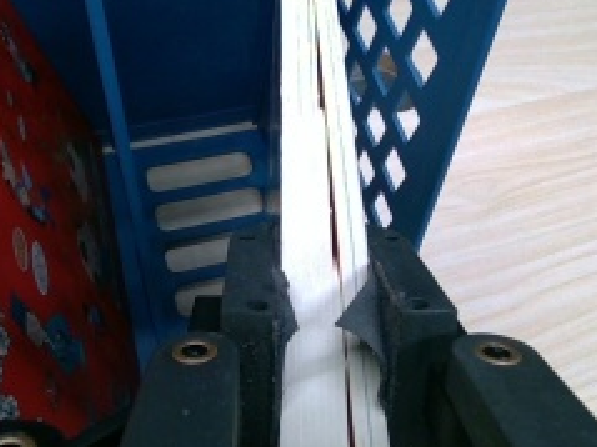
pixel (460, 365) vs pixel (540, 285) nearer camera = pixel (460, 365)
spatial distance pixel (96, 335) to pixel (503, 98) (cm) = 29.7
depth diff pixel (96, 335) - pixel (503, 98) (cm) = -17.3
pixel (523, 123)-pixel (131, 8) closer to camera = pixel (131, 8)
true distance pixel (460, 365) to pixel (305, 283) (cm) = 3.1
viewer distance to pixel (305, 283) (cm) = 9.3
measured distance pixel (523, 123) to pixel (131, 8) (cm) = 25.4
